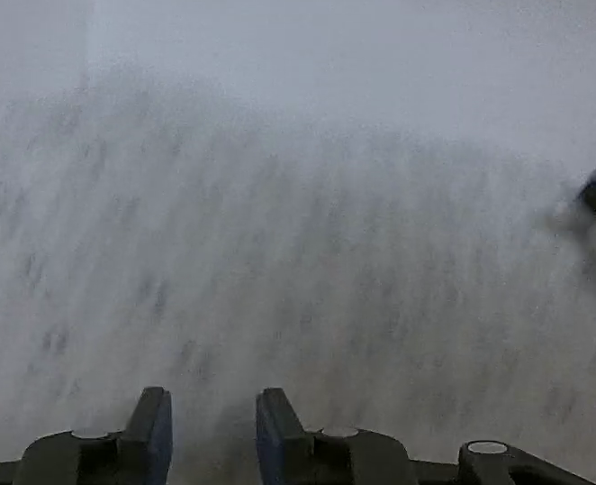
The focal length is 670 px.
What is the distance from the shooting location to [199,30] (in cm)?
36.8

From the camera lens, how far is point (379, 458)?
0.09 metres

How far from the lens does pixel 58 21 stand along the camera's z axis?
0.30 m

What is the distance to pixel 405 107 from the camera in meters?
0.37

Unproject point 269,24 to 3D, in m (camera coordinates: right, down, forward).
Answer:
(-0.014, -0.121, 0.361)

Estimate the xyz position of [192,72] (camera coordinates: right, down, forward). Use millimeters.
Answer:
(-61, -99, 381)

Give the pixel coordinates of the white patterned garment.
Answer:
(244, 275)

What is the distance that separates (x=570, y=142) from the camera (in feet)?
1.19

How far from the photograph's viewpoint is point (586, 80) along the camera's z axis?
13.59 inches

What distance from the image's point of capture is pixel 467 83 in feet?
1.18

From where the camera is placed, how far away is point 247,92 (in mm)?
381
